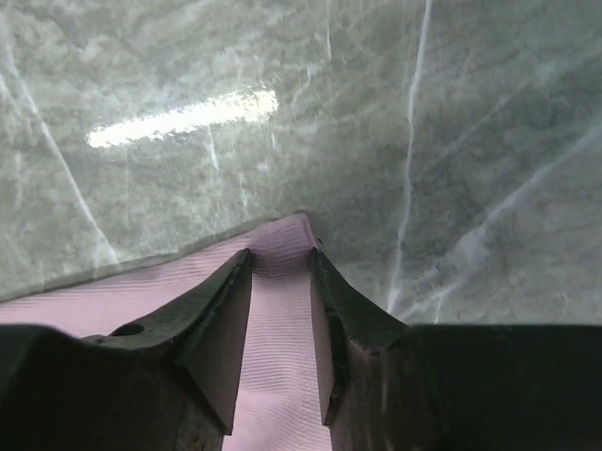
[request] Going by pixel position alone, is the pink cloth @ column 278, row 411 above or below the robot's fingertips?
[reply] below
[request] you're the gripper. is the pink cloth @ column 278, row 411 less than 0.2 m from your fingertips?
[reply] yes
